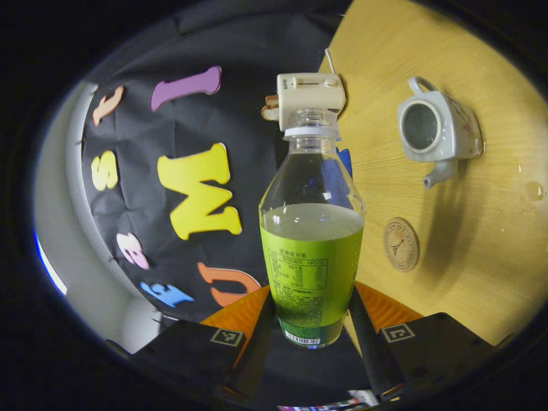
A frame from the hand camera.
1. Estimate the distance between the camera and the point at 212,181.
54.2 cm
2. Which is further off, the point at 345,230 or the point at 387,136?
the point at 387,136
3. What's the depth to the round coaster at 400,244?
26.4 cm
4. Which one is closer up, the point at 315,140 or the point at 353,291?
the point at 315,140
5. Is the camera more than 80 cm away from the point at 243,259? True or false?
false
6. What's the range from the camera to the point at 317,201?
8.2 cm
